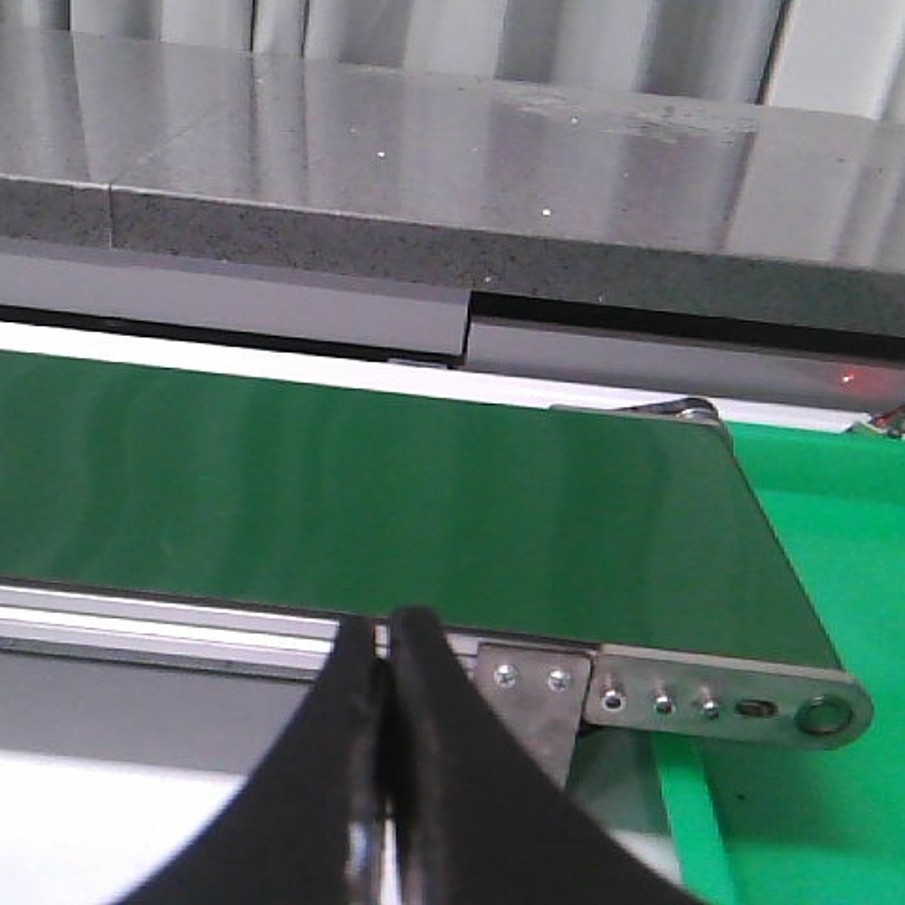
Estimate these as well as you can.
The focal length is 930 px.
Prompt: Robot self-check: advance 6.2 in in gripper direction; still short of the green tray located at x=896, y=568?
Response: Yes.

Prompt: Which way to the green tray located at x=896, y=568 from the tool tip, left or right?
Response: Right.

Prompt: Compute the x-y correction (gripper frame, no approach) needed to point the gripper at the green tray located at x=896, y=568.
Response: Right: 9.4 in and down: 5.7 in.

